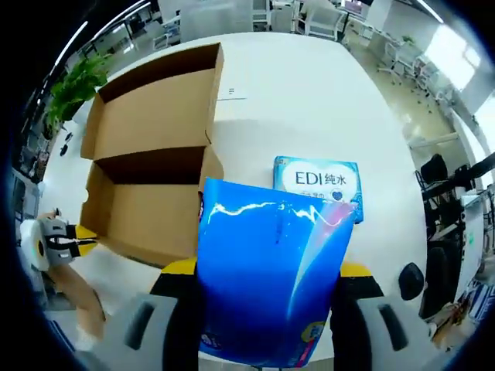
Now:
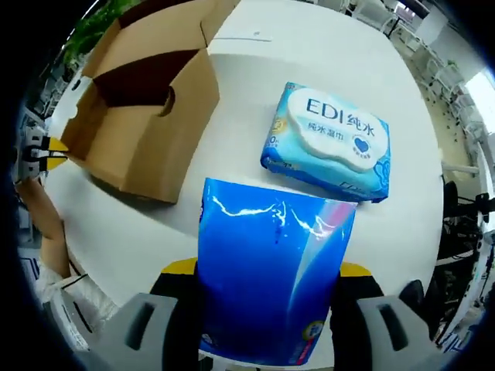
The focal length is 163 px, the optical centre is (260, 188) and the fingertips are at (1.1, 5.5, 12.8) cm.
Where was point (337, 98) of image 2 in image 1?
[315, 161]
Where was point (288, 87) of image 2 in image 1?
[278, 162]
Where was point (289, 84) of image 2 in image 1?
[279, 158]
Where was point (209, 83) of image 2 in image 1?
[218, 171]
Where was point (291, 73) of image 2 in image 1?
[275, 136]
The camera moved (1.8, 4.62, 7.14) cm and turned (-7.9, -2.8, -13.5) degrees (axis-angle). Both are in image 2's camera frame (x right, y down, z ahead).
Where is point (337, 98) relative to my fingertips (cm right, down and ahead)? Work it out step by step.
In image 1: (315, 161)
Lens distortion: too large to triangulate
Estimated depth ≈ 13.3 cm
Right of the camera ≈ 7.8 cm
Down from the camera ≈ -9.1 cm
Offset = (right, down, depth) − fingertips = (7.8, -9.1, 13.3) − (1.1, 5.5, 12.8) = (6.7, -14.6, 0.5) cm
Between the fingers? no
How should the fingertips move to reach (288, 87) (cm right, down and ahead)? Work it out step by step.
In image 1: (278, 162)
Lens distortion: too large to triangulate
Estimated depth ≈ 14.3 cm
Right of the camera ≈ 2.8 cm
Down from the camera ≈ -10.4 cm
Offset = (right, down, depth) − fingertips = (2.8, -10.4, 14.3) − (1.1, 5.5, 12.8) = (1.7, -15.9, 1.5) cm
Between the fingers? no
